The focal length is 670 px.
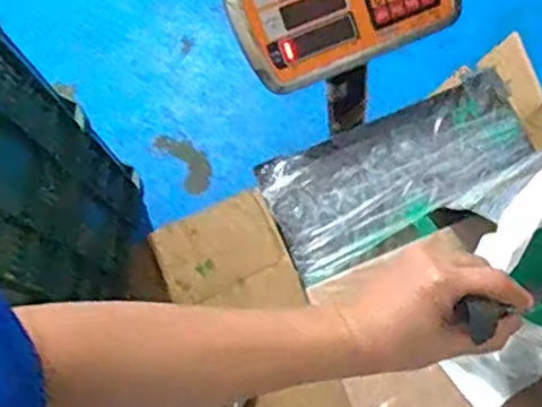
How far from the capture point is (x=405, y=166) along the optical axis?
75.7 cm

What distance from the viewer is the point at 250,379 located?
0.411m

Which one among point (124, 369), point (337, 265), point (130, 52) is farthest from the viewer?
point (130, 52)

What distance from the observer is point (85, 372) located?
36.9 centimetres

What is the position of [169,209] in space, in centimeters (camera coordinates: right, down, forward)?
(-18.8, 1.0, 131.0)

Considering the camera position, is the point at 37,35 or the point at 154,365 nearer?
the point at 154,365

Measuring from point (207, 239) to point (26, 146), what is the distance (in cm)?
42.8

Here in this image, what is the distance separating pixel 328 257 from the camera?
29.34 inches

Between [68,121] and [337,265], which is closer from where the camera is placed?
[337,265]

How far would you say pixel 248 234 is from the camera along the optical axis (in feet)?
4.109

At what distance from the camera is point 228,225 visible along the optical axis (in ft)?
4.143

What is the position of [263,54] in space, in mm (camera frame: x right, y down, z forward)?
(-7, -153, 690)

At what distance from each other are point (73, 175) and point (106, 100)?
0.463 m

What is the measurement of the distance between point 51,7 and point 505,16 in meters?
1.019

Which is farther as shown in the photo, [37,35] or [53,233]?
[37,35]

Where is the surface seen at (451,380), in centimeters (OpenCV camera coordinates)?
(18.0, 17.6, 67.1)

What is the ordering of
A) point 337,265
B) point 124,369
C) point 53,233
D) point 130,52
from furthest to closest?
point 130,52 → point 53,233 → point 337,265 → point 124,369

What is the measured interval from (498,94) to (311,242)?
278 millimetres

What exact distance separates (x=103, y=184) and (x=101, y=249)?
0.354ft

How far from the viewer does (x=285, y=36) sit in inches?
26.93

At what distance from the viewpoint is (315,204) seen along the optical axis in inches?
29.75

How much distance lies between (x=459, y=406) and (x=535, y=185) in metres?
0.258

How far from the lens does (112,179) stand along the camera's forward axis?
3.967ft
